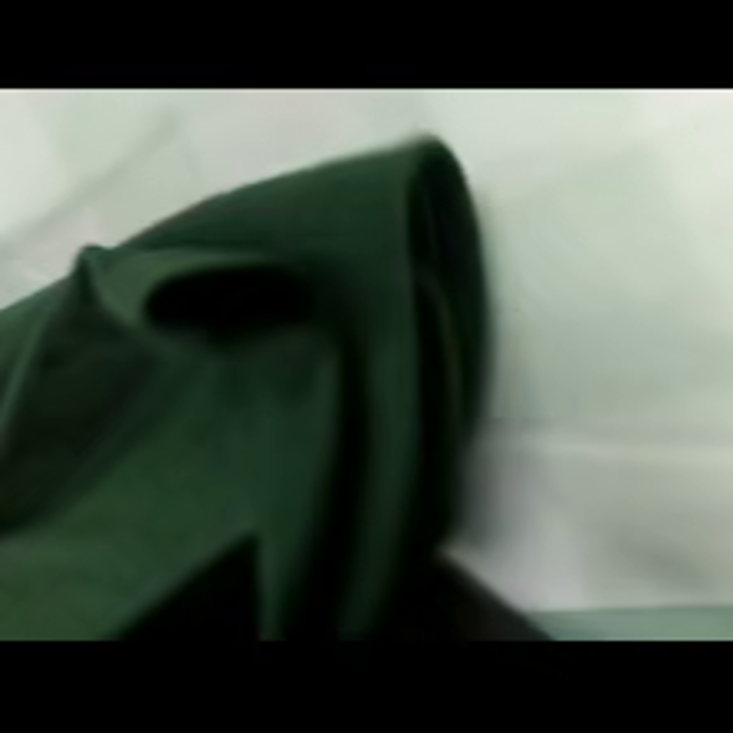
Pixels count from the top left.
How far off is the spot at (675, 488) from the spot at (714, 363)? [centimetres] about 3 cm
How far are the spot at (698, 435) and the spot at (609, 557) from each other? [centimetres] about 4 cm
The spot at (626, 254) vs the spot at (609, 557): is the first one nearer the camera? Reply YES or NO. YES
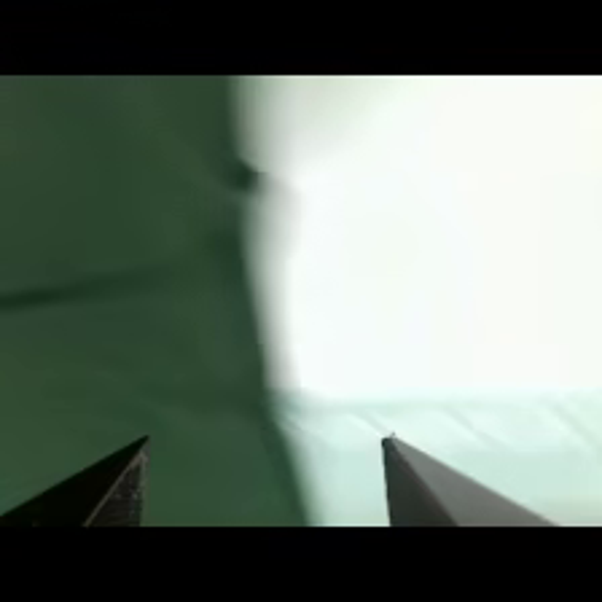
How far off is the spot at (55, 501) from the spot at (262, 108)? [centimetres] about 17 cm
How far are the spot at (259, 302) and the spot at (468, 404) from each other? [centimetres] about 10 cm
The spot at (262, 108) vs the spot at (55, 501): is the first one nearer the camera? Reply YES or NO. NO
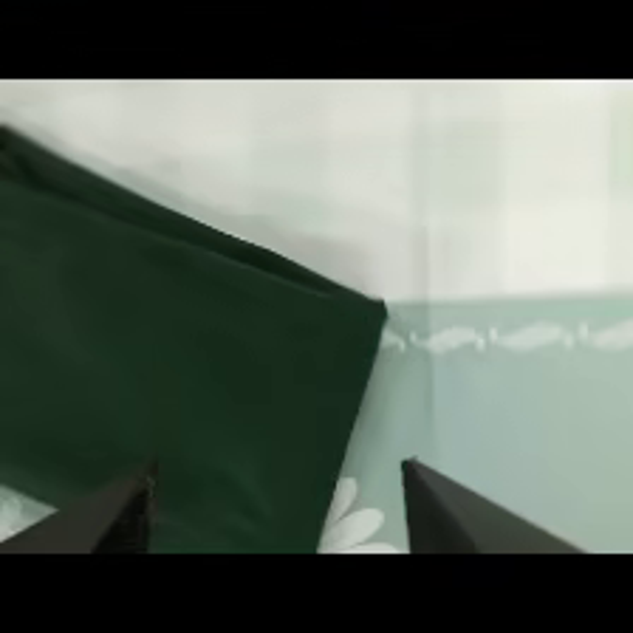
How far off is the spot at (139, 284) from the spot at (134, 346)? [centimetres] about 3 cm
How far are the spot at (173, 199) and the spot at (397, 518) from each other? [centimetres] about 21 cm
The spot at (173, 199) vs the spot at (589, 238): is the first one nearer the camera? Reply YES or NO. NO
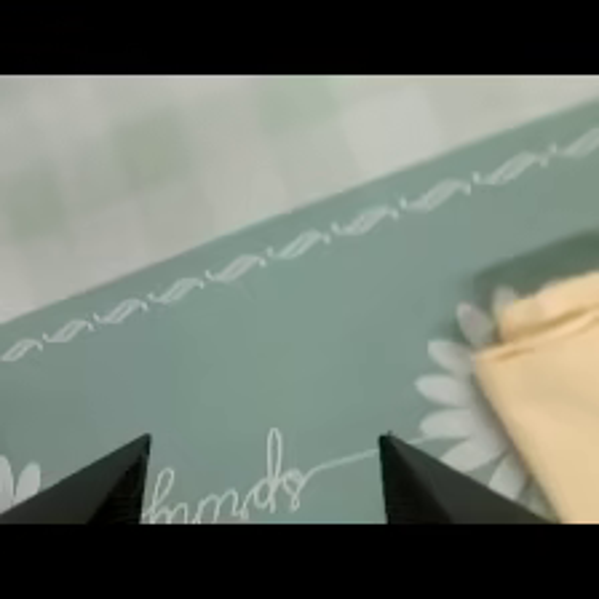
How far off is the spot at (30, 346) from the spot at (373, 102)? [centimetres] about 24 cm
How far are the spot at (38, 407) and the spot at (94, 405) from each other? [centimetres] about 4 cm
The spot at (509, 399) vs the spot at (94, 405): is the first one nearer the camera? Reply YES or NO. YES
